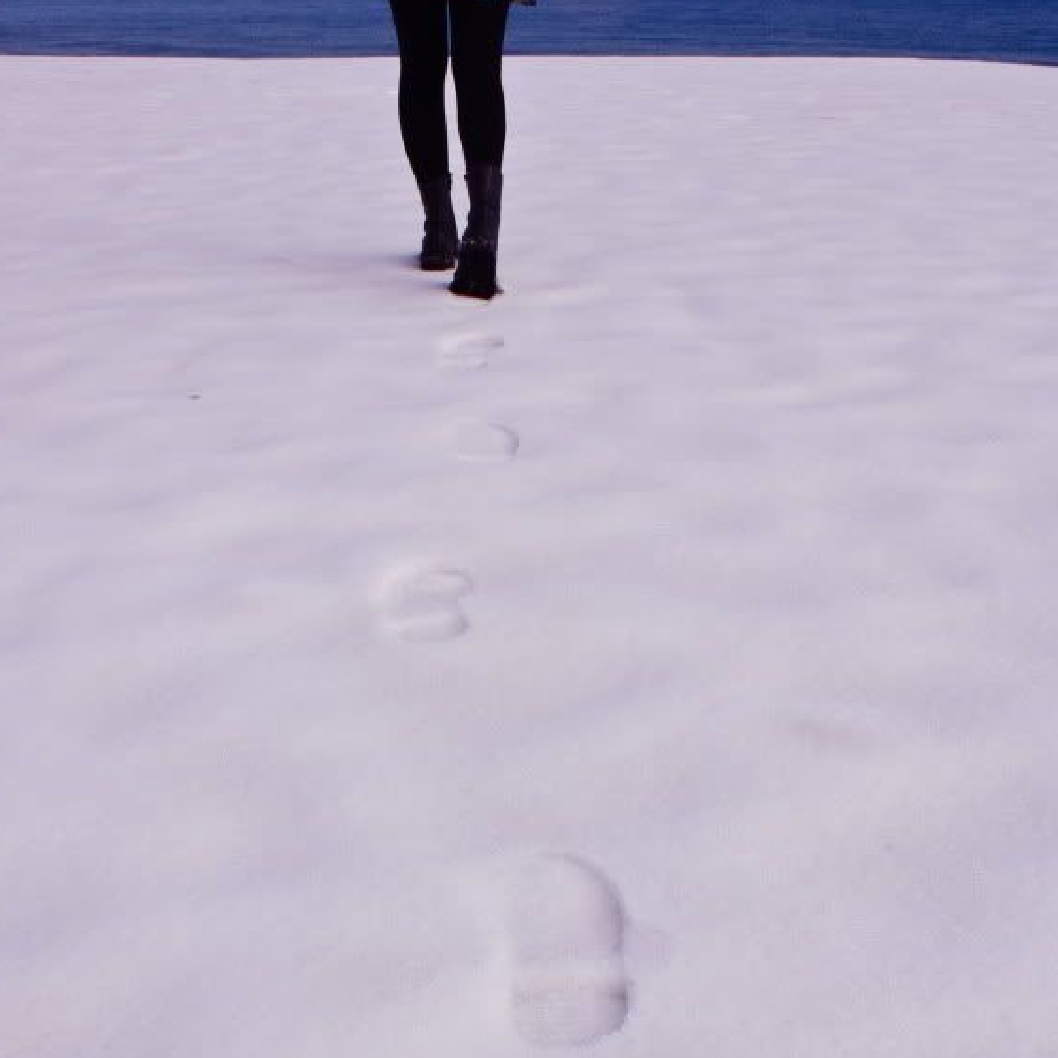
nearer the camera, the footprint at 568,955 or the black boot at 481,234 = The footprint.
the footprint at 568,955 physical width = 11 cm.
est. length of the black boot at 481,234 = 27 cm.
